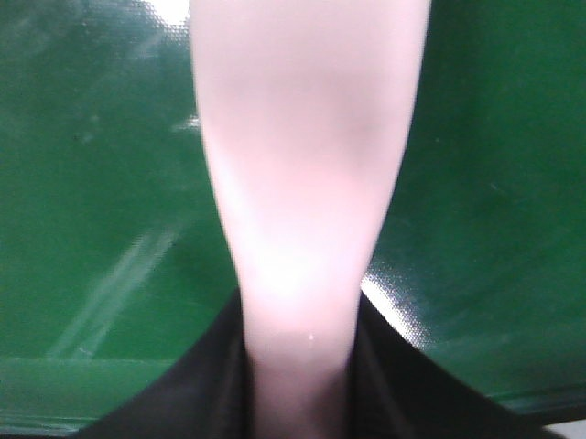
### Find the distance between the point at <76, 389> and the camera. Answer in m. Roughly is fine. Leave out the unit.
0.20

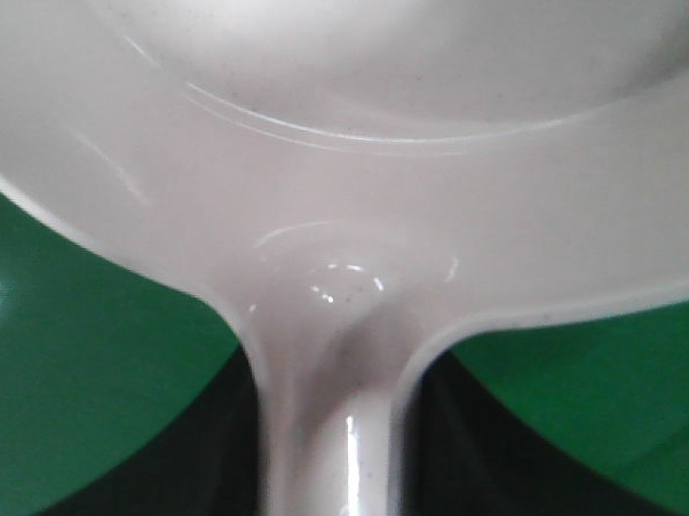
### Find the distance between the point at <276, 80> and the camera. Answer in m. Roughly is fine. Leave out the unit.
0.12

